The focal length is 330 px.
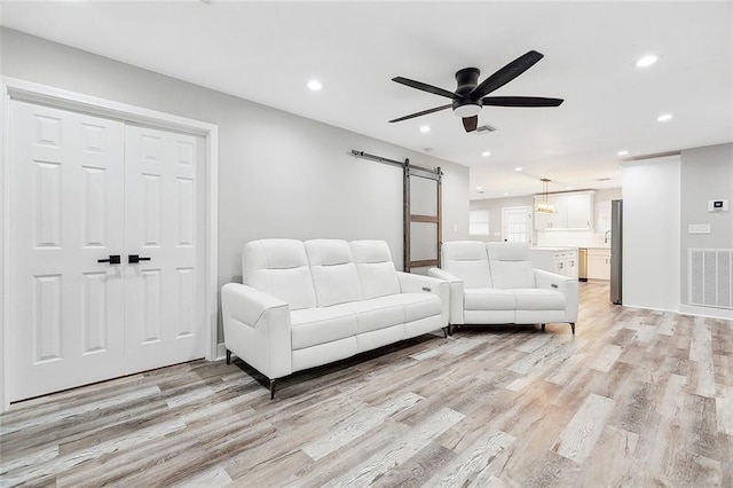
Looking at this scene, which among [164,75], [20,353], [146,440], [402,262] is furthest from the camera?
[402,262]

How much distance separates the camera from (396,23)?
2.04 meters

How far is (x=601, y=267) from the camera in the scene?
8070mm

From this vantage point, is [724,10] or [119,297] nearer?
[724,10]

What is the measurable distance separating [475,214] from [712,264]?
6.33 metres

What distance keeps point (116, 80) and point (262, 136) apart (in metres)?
1.17

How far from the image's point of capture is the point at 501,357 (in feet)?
9.78

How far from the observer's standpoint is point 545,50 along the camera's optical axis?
7.55 ft

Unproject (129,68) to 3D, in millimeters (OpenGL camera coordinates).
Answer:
(-1811, 1346, -2533)

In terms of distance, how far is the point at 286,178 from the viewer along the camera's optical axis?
11.3 feet

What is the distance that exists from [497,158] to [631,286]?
291cm

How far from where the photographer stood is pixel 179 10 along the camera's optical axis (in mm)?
1937

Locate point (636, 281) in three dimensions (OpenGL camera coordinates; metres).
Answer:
(4.21, -0.58, -5.16)

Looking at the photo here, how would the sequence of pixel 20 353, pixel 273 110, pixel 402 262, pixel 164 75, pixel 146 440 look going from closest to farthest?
pixel 146 440, pixel 20 353, pixel 164 75, pixel 273 110, pixel 402 262

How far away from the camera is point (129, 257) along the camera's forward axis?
8.45ft

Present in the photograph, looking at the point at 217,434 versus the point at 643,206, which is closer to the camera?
the point at 217,434

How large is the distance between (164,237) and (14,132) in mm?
1089

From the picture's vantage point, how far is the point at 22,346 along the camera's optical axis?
2.19 m

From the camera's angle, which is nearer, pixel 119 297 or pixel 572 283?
pixel 119 297

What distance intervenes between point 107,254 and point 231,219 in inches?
37.6

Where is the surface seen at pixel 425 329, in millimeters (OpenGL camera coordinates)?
(589, -852, -3303)

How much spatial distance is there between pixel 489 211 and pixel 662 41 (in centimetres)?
825

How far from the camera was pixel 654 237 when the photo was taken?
4.98 meters
